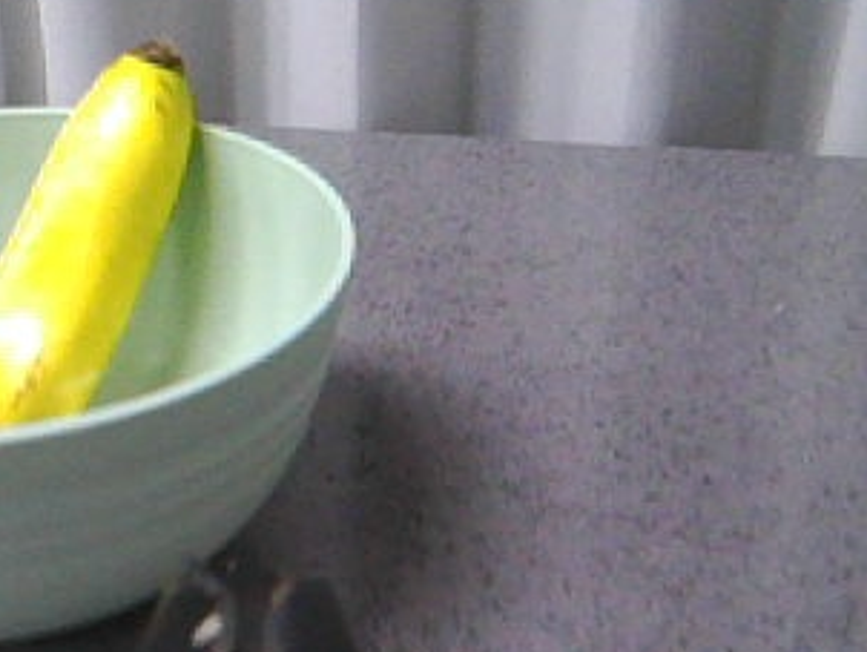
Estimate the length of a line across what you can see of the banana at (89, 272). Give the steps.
Actual span ≈ 4.1 cm
Edges: (11, 228), (136, 299)
Apparent span = √((136 - 11)² + (299 - 228)²) = 144 px
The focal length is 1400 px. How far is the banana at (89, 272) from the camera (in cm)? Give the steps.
Depth = focal length × actual span / apparent span = 1400 × 4.1 / 144 = 39.9 cm
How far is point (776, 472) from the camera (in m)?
0.421
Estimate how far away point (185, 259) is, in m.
0.433
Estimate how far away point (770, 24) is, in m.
0.647
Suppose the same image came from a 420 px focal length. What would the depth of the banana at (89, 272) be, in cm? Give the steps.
Depth = focal length × actual span / apparent span = 420 × 4.1 / 144 = 12.0 cm
